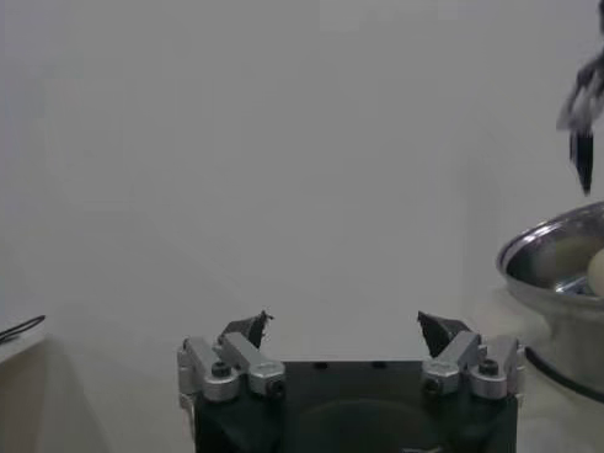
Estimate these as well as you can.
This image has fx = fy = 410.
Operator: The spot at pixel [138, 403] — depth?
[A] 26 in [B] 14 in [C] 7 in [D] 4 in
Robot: [A]
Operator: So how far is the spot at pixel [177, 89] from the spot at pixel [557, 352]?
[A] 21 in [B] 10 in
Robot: [A]
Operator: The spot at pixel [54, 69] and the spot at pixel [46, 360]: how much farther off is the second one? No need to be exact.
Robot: 4 in
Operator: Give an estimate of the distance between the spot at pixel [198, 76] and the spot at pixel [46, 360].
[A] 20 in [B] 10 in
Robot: [A]
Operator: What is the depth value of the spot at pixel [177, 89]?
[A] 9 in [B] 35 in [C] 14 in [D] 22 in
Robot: [D]
